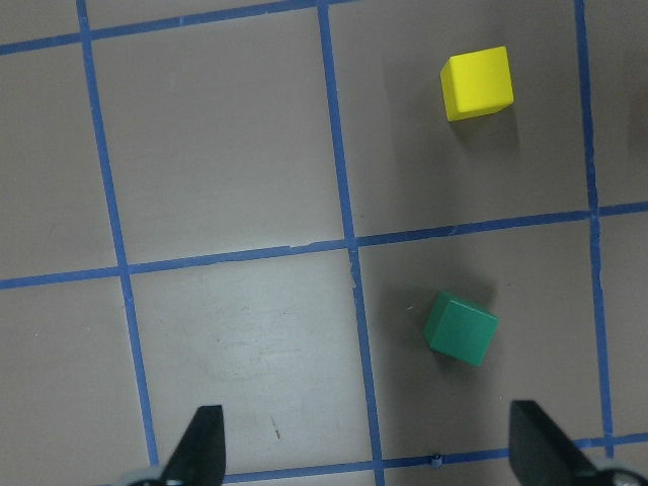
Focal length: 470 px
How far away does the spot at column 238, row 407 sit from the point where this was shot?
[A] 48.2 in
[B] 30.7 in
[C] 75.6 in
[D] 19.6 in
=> D
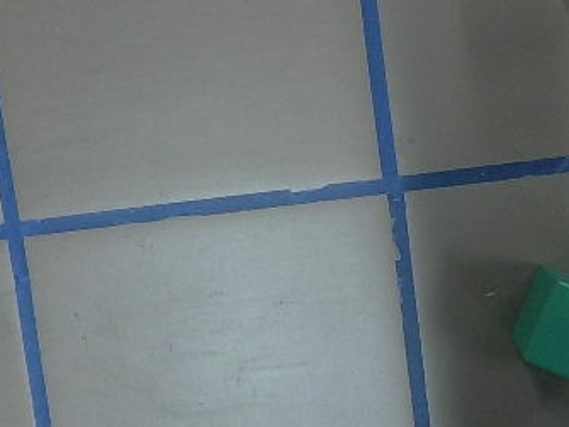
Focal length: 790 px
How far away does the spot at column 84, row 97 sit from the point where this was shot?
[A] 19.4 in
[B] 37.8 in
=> A
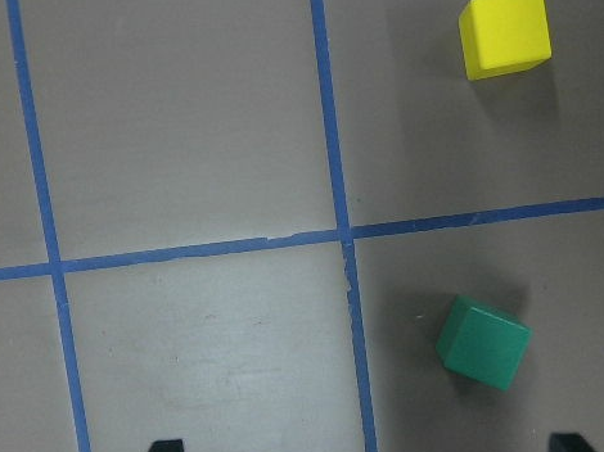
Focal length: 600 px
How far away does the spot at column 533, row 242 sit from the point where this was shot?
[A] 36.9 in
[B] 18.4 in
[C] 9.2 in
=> B
